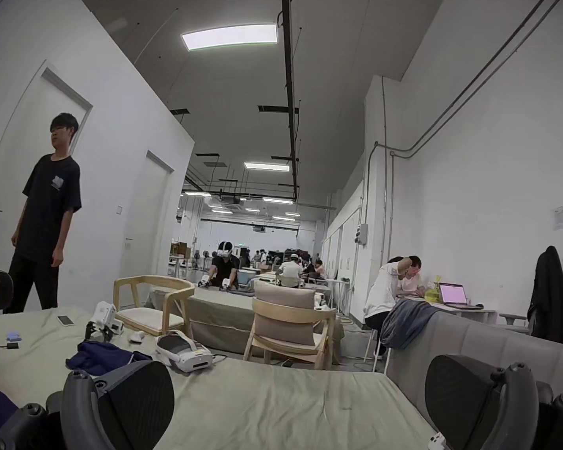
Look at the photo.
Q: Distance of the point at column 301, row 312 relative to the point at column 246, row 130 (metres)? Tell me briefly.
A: Roughly 7.30 m.
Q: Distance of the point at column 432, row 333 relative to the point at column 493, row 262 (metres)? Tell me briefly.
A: Roughly 1.60 m.
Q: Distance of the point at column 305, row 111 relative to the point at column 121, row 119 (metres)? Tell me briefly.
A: Roughly 5.02 m.
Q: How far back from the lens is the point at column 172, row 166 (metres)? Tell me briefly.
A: Around 3.57 m.
